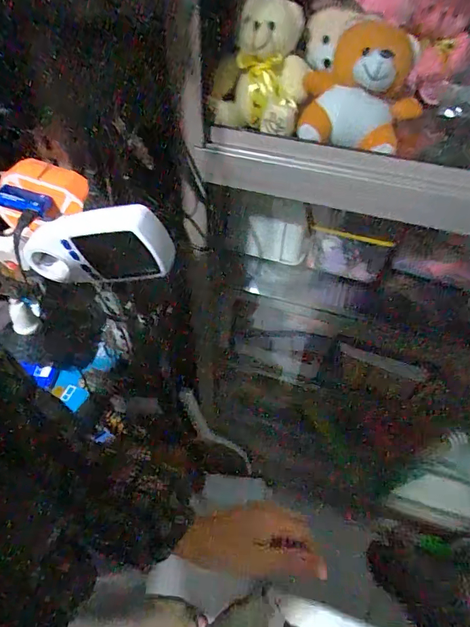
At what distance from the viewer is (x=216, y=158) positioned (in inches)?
20.17

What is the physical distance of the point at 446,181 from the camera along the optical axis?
1.520 feet

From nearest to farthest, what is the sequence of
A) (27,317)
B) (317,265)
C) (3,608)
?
(3,608) → (27,317) → (317,265)

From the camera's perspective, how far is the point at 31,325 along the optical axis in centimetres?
61.5

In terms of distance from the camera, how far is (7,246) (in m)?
0.450

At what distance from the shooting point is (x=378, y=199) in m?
0.488

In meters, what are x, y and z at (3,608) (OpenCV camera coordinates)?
(-0.233, 0.296, 0.406)

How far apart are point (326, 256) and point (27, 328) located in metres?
0.508

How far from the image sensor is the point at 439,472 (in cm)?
105.0

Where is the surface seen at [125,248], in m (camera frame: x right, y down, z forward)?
(-0.099, -0.059, 0.367)

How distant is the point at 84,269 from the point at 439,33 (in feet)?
1.988

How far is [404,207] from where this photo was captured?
48.8 centimetres

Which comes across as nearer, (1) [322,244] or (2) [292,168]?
(2) [292,168]

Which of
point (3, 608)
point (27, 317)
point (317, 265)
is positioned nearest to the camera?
point (3, 608)

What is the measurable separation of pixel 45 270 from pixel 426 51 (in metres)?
0.624

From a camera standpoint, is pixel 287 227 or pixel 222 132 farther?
pixel 287 227

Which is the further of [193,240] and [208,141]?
[193,240]

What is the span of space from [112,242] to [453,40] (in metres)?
0.606

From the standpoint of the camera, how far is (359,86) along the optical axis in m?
0.435

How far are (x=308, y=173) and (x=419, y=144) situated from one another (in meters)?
0.140

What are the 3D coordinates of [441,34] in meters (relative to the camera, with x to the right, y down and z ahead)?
(0.309, -0.418, 0.605)

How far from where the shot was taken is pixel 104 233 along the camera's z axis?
35.7 centimetres

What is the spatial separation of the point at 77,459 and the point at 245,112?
0.476m
